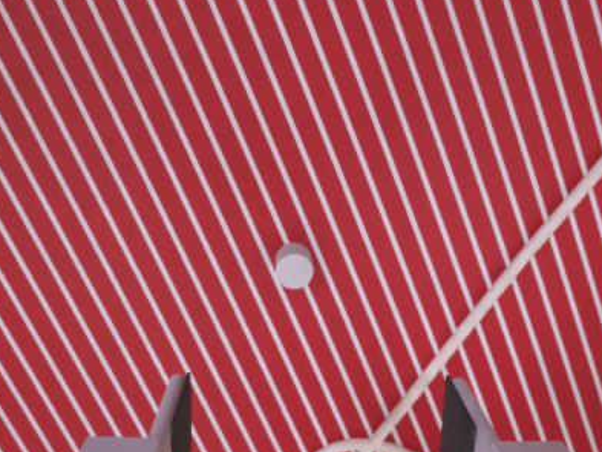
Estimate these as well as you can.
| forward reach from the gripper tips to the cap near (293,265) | 4 in |
